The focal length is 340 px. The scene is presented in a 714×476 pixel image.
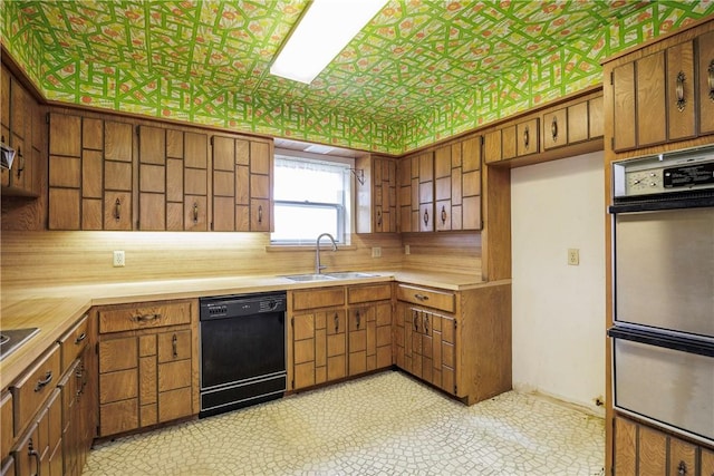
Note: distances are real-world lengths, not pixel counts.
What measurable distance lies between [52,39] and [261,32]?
1.33m

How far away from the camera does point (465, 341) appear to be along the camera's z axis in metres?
2.64

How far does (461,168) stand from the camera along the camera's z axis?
3.00m

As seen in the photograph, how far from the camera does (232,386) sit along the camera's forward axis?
2.52m

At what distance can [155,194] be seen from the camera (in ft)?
8.52

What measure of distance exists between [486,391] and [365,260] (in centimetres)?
177

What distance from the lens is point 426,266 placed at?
3.74 metres

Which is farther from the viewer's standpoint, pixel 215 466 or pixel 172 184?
pixel 172 184

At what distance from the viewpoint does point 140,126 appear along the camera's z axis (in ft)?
8.36

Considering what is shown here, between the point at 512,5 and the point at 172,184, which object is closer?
the point at 512,5

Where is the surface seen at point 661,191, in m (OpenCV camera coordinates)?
(1.39, -0.21, 1.55)

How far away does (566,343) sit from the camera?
103 inches

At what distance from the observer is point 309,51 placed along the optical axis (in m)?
2.08

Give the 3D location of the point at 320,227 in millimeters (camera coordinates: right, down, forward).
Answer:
(-396, -110, 3695)

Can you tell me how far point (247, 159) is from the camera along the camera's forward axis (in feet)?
9.68

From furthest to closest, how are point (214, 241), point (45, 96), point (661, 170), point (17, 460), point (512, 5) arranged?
1. point (214, 241)
2. point (45, 96)
3. point (512, 5)
4. point (661, 170)
5. point (17, 460)

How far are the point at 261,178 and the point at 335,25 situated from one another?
153 cm

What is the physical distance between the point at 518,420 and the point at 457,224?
1.57 metres

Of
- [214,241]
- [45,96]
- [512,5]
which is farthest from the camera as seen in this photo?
[214,241]

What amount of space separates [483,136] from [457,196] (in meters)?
0.54

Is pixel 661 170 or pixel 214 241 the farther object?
pixel 214 241

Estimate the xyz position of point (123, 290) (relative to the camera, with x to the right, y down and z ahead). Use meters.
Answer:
(-1.62, 0.36, 2.35)

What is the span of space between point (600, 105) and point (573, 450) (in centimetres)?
211
